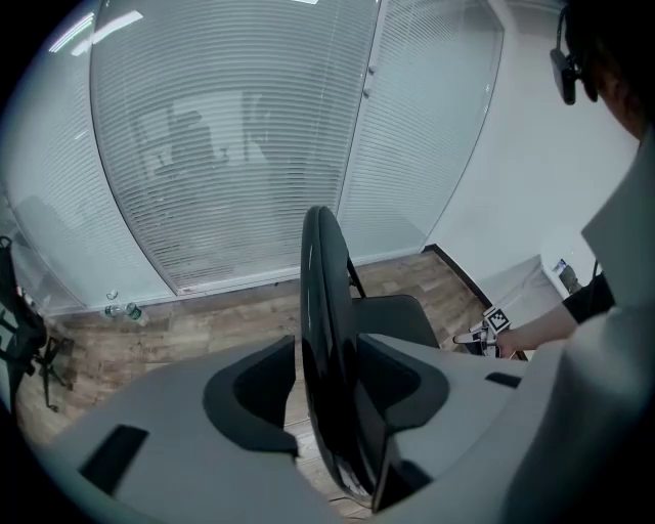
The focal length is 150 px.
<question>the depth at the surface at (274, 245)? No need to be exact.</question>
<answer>89 centimeters</answer>
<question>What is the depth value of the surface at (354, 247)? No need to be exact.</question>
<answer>118 centimeters</answer>
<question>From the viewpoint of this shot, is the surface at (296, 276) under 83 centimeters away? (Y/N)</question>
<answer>N</answer>
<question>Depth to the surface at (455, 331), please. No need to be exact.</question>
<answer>111 centimeters</answer>
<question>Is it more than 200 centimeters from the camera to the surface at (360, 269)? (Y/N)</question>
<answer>N</answer>
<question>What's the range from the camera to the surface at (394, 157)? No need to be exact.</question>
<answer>73 centimeters</answer>
